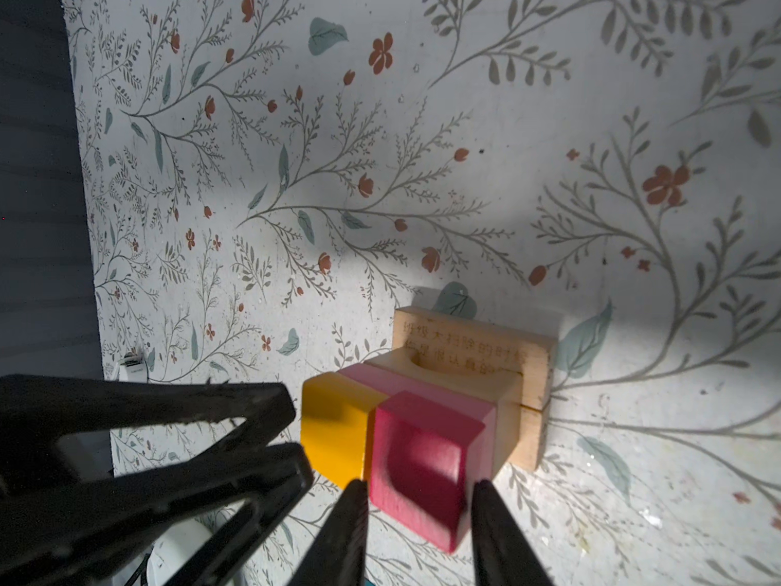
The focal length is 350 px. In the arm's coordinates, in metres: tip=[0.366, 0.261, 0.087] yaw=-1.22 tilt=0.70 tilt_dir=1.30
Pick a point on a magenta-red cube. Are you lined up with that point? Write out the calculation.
Magenta-red cube: pixel (420, 453)
Spot straight below the gripper: (417, 498)
Gap right in the image ≈ 0.000 m
Gap up in the image ≈ 0.012 m
Image right, in the arm's axes = (cos(yaw), sin(yaw)) = (cos(-1.22), sin(-1.22)) = (0.344, -0.939)
Image up, in the arm's axes = (-sin(yaw), cos(yaw)) = (0.939, 0.344)
Move = gap right · image right + gap up · image up = 0.000 · (0.344, -0.939) + 0.012 · (0.939, 0.344) = (0.011, 0.004) m
New position = tip + move = (0.366, 0.261) + (0.011, 0.004) = (0.377, 0.265) m
Length of the move = √(0.011² + 0.004²) = 0.012 m
Lined up (within 0.02 m)? 0.012 < 0.02, so yes
